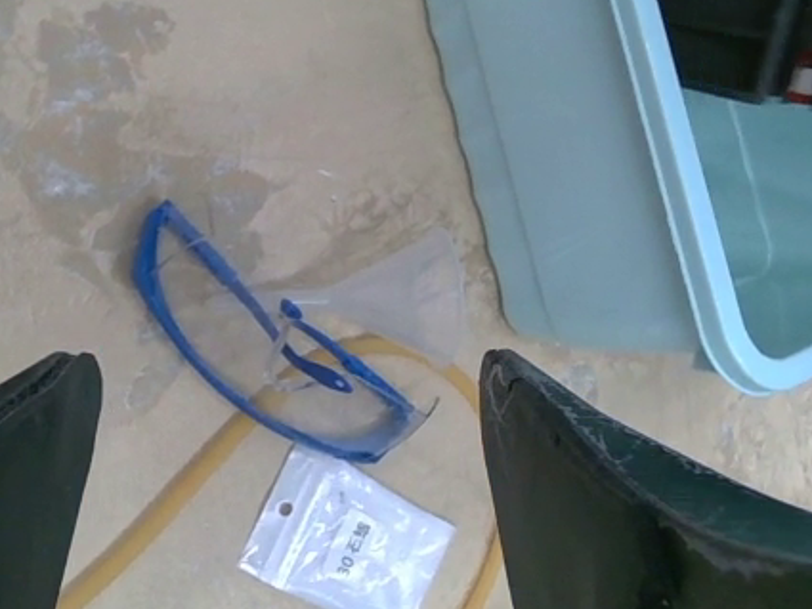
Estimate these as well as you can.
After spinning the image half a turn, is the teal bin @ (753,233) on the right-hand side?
no
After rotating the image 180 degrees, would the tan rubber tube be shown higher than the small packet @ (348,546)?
no
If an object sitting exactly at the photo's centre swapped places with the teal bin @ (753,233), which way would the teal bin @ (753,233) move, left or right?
left
